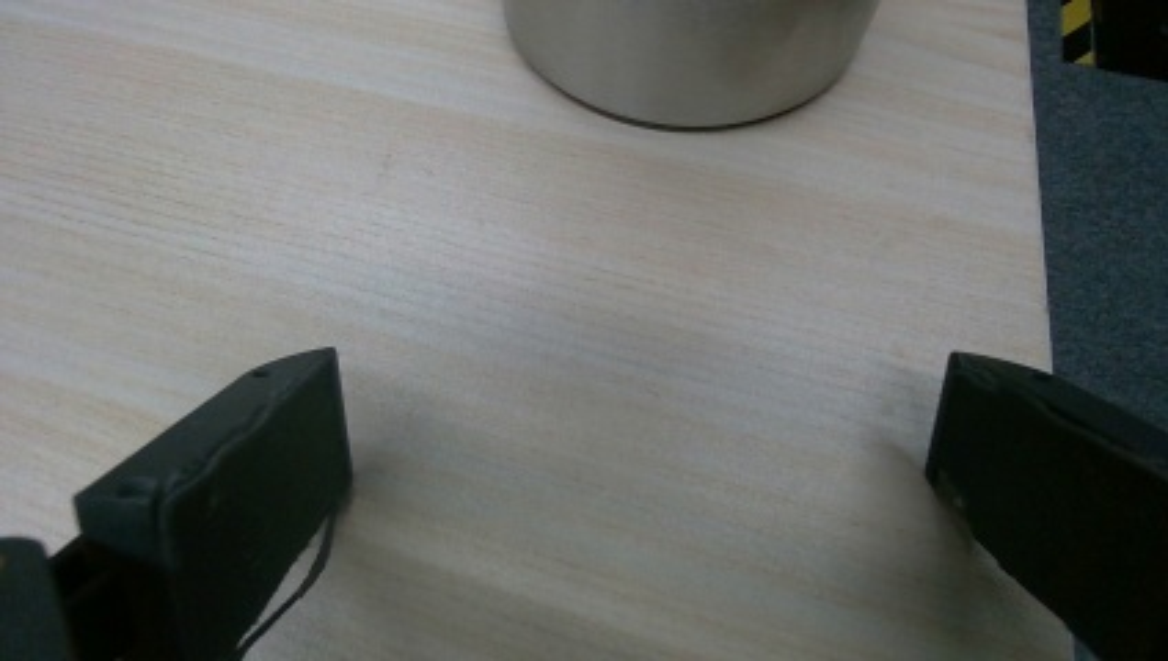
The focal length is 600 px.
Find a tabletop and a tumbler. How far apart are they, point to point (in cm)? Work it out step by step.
Tabletop: at (552, 345), depth ≈ 10.8 cm
Tumbler: at (687, 56), depth ≈ 11.4 cm
Offset in the image plane ≈ 6.1 cm
Depth offset = 11.4 - 10.8 = 0.6 cm
Total distance = sqrt(offset in the image plane^2 + depth offset^2) = sqrt(6.1^2 + 0.6^2) = 6.1 cm
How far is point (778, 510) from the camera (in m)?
0.095
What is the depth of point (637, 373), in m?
0.106
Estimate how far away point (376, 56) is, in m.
0.143
